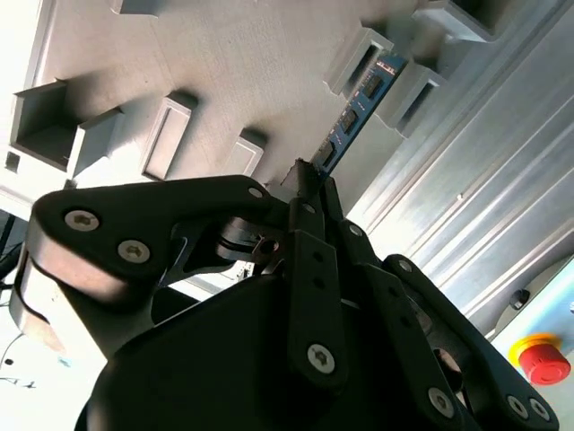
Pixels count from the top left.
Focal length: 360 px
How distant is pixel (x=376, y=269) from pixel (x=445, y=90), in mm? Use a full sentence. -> From pixel (x=445, y=90) to pixel (x=376, y=269) it is 157 mm.
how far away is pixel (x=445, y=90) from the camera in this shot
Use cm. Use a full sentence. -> Seen from the camera, pixel (x=445, y=90) lies at a depth of 21.0 cm.
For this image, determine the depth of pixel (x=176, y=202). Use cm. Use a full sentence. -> The z-distance from the camera to pixel (x=176, y=202) is 9.4 cm.
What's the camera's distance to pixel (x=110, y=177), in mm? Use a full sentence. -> The distance from the camera to pixel (x=110, y=177) is 246 mm.
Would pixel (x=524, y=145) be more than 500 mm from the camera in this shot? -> no
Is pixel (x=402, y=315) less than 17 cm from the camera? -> yes
